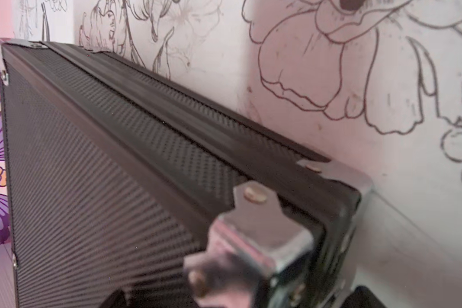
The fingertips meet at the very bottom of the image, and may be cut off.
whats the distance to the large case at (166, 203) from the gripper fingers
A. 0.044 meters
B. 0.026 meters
A.
